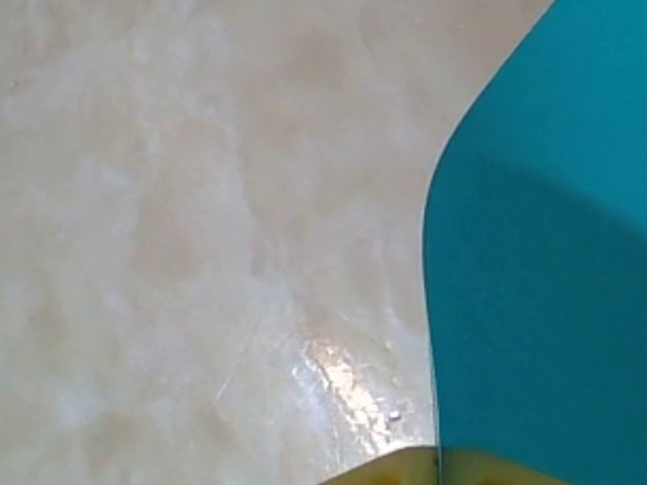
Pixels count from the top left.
[INFO] camera-to-spot at (584, 191) distance (metres): 0.133
[INFO] front-most of the spot at (79, 471), the spot at (480, 458): spot at (480, 458)
[INFO] the spot at (1, 358) or the spot at (374, 164) farther away: spot at (1, 358)
[INFO] farther one between the spot at (64, 90) and the spot at (361, 403): spot at (64, 90)
